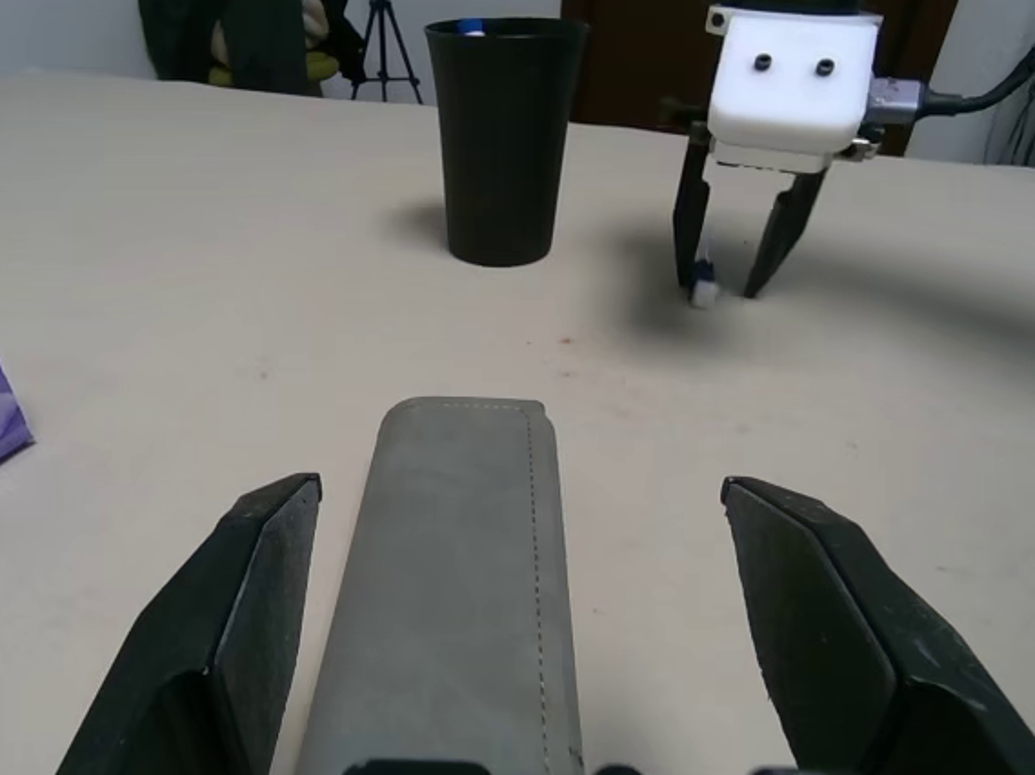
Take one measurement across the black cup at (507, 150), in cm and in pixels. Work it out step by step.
Physical size ≈ 13.4 cm
Edges: (507, 19), (507, 264)
Size in the image = 264 - 19 = 245 px
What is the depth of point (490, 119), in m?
0.35
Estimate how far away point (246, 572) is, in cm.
8.8
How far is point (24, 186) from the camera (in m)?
0.54
